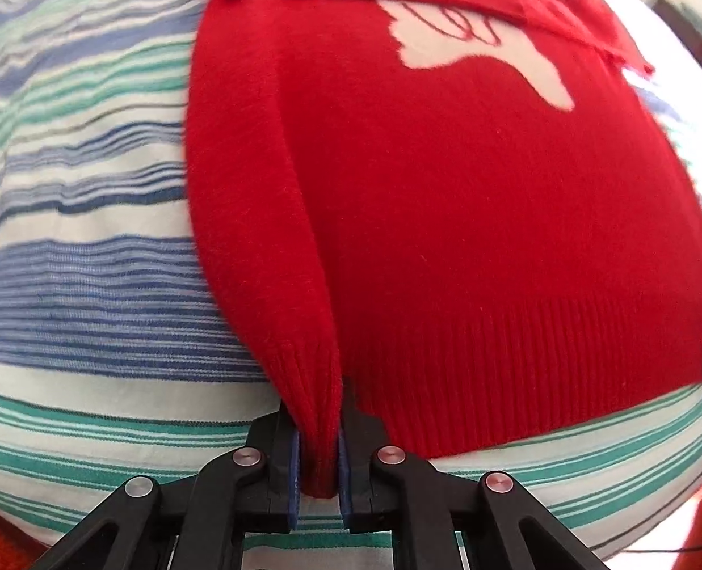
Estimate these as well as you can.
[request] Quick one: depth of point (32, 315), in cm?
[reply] I'd estimate 9.0 centimetres.
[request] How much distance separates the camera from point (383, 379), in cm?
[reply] That's 10.3 centimetres.
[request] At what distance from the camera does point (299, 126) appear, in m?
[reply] Around 0.125 metres.
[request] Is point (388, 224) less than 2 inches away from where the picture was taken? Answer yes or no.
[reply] no
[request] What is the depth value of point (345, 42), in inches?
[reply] Depth: 5.8 inches.
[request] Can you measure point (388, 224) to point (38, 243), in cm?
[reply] It's about 14.1 centimetres.
